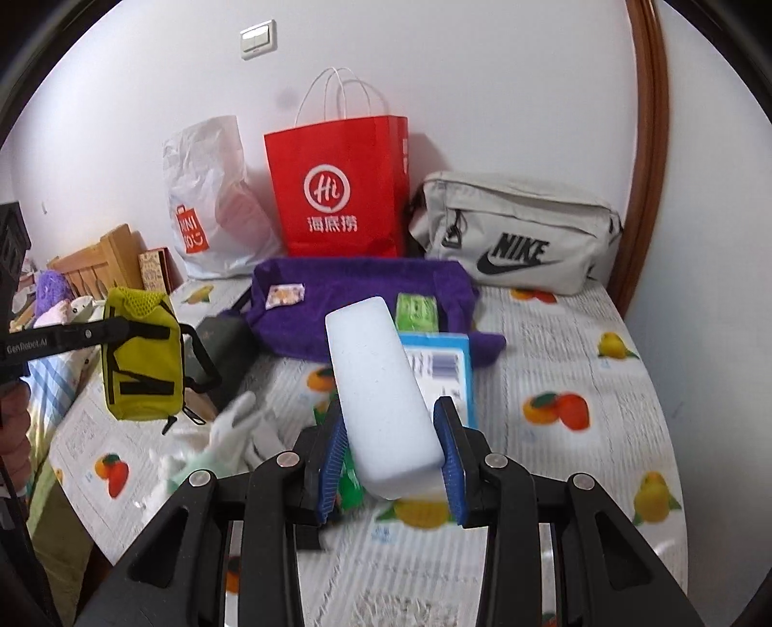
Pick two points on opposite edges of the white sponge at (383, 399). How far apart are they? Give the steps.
Actual size ≈ 2.9 cm
Edge pixels: (342, 413), (418, 388)
Size in pixels = √((418 − 342)² + (413 − 388)²) = 80 px
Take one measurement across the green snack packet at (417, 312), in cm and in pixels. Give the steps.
Actual size ≈ 5.3 cm
Edge pixels: (397, 311), (438, 313)
Size in pixels = √((438 − 397)² + (313 − 311)²) = 41 px
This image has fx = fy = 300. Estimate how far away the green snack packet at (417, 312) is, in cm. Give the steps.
Depth = focal length × actual size / size in pixels = 300 × 5.3 / 41 = 38.8 cm
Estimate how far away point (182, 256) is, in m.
0.519
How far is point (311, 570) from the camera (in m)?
0.173
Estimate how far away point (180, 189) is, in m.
0.400
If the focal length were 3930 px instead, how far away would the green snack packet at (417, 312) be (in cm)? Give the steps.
Depth = focal length × actual size / size in pixels = 3930 × 5.3 / 41 = 508.0 cm
